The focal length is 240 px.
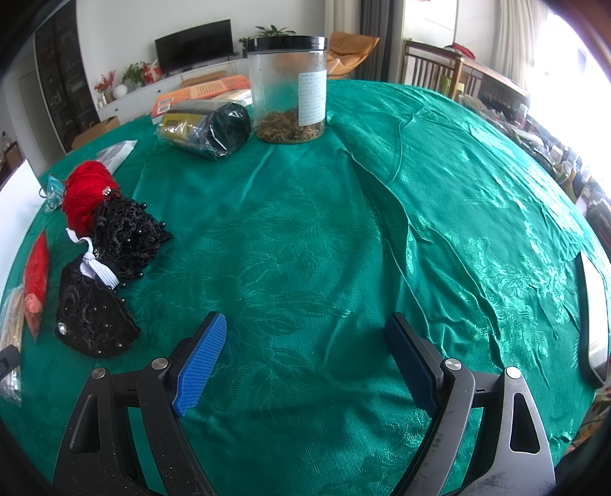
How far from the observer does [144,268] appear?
13.9cm

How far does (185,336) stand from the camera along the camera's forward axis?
0.368 ft

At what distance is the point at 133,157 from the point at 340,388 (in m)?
0.361

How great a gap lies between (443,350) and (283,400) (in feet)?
0.280

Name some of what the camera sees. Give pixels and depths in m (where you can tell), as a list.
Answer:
- lidded jar [288, 87]: 0.187 m
- lace [114, 259]
- wrapped roll [206, 126]: 0.186 m

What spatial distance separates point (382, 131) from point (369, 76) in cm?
246.5

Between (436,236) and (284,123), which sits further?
(284,123)

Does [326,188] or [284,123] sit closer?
[326,188]

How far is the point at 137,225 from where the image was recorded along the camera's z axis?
5.15 inches

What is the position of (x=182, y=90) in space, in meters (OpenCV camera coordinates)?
(-0.271, -0.367, 0.389)

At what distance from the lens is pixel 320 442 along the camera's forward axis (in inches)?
3.17

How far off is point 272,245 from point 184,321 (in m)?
0.072

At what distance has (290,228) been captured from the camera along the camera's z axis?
158 millimetres

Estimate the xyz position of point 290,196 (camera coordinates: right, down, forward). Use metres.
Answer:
(-0.009, -0.043, 0.178)

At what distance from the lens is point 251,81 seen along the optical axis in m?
0.197

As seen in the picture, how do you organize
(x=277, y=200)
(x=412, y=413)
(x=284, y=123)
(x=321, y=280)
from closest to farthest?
(x=412, y=413)
(x=321, y=280)
(x=277, y=200)
(x=284, y=123)

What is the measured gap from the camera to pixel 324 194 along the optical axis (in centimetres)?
17.8

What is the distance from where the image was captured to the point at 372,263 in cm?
13.9
